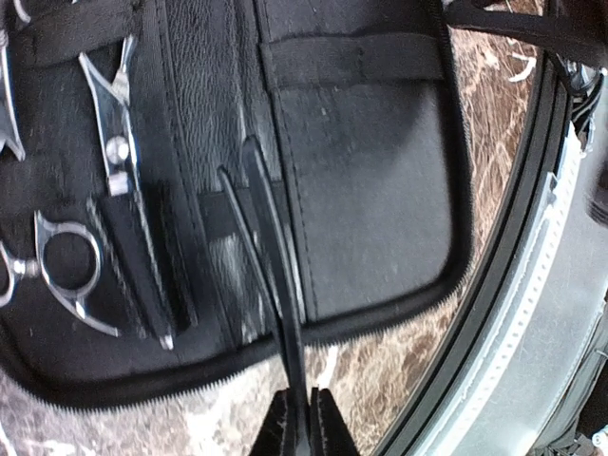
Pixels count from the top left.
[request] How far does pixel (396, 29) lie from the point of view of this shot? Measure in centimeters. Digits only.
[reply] 12.7
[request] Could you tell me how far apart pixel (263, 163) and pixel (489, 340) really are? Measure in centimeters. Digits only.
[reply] 21.8
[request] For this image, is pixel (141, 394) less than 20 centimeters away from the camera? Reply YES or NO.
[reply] YES
